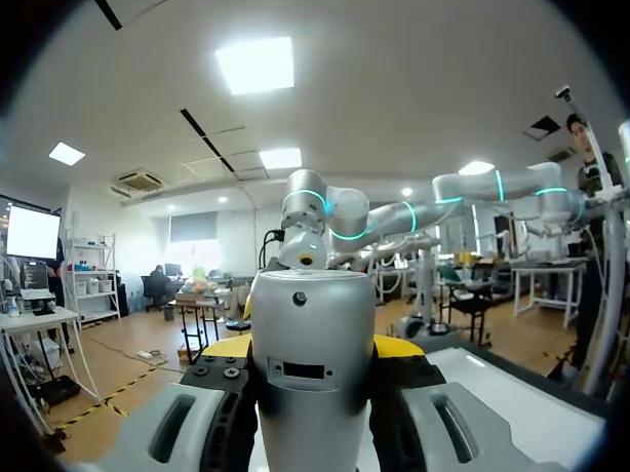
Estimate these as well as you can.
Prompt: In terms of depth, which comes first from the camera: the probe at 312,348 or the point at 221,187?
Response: the probe at 312,348

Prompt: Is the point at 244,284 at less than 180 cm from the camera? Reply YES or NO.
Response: NO

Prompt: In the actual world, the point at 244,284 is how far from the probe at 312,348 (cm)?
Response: 410 cm

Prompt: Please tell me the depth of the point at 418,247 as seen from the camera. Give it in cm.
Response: 186 cm

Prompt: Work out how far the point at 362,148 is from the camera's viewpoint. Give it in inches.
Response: 117 in

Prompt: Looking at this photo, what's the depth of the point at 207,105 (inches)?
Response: 68 in

